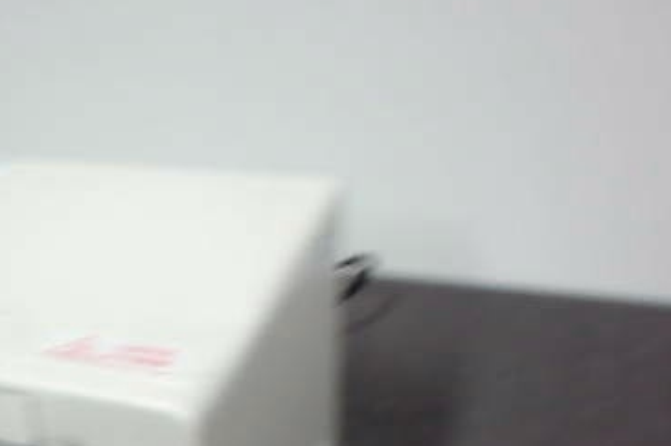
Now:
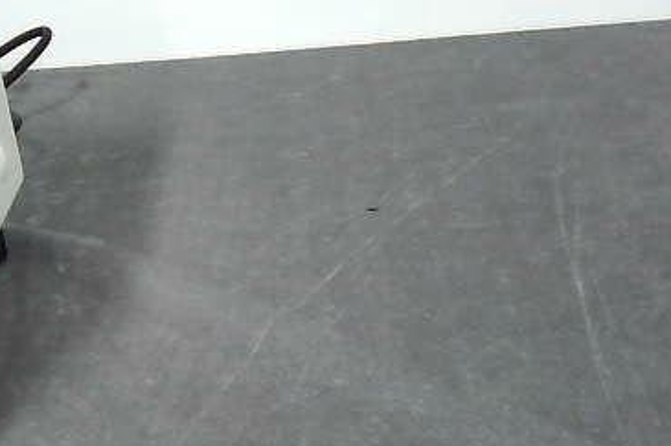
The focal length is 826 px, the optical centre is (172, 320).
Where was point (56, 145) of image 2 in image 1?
[356, 381]
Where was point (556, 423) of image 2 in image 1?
out of view
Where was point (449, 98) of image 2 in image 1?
out of view
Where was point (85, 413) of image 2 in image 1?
out of view
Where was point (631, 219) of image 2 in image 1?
out of view
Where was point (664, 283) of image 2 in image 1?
out of view
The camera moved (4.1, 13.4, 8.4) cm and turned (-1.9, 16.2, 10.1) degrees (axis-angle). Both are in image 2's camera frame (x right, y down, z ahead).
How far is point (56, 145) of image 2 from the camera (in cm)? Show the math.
Same point in image 1: (356, 381)
Lens distortion: small
With the camera's turn undone = (356, 381) rotated by (1.9, -16.2, -10.1) degrees = (126, 340)
Disparity in y = 340 - 145 = 195 px
Pixels from centre = 340 - 320 = 20 px
Depth = (focal length * move down - pixels from centre * move ahead) / disparity = (826 * 13.4 - 20 * 8.4) / 195 = (11068.4 - 168) / 195 = 10900.4 / 195 = 55.9 cm
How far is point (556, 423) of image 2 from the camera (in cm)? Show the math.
Same point in image 1: out of view, so can't triangulate
Estimated depth ≈ 29.4 cm
